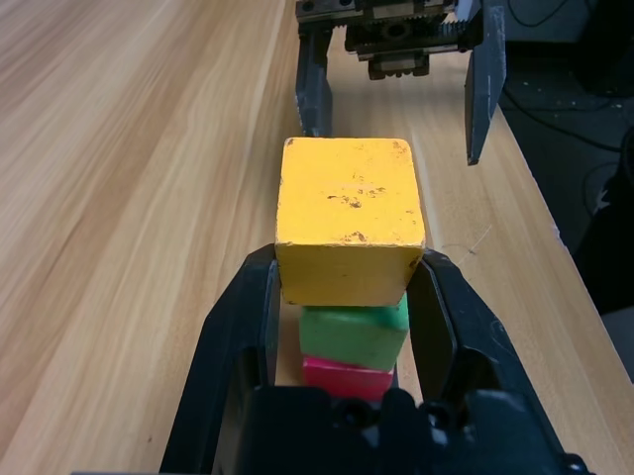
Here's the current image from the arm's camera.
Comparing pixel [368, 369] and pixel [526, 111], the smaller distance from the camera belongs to pixel [368, 369].
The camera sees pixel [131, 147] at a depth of 0.335 m.
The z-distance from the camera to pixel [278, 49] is 0.457 m.
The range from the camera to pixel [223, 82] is 0.409 m.
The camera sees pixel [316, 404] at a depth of 0.062 m.
